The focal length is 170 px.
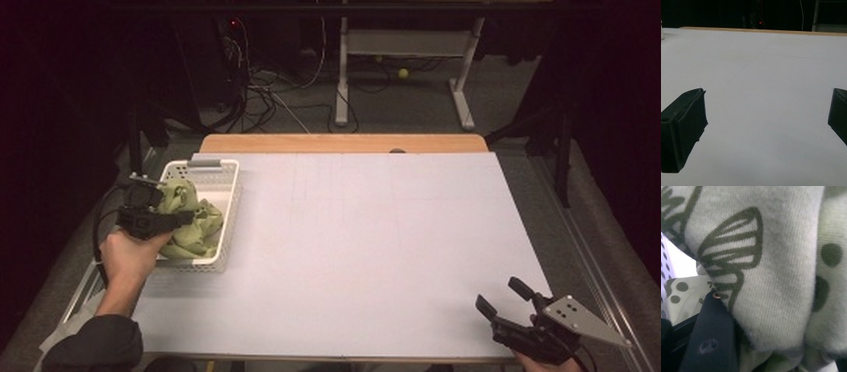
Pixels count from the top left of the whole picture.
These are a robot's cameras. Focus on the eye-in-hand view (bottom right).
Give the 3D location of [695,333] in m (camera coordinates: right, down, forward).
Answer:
(-0.021, 0.020, 0.063)

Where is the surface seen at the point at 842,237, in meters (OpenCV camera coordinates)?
(0.029, -0.013, 0.052)

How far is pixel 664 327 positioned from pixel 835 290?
0.213ft

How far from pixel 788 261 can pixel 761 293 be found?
1.5 centimetres

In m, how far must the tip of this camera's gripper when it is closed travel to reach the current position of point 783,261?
0.051

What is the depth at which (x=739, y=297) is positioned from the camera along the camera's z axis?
63 millimetres

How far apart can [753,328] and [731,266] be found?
25 mm

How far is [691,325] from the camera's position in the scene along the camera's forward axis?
0.079 metres

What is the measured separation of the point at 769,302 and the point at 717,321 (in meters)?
0.023

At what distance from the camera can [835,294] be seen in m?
0.055

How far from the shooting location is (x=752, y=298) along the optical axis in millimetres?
62

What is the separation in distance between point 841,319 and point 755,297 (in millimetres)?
31

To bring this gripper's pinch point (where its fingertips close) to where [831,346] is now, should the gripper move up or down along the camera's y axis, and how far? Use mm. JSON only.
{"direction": "down", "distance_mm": 29}

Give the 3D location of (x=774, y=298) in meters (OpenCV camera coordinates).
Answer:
(0.007, 0.007, 0.060)

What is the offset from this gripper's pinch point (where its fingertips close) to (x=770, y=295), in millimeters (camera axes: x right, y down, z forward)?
(-8, 10, -47)

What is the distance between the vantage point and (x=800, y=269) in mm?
55

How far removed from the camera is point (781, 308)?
0.060 m

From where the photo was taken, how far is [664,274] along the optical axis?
0.599 feet

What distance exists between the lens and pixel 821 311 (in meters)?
0.059

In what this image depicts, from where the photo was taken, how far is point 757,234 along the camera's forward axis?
0.189 ft

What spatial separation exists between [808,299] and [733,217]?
0.039 m
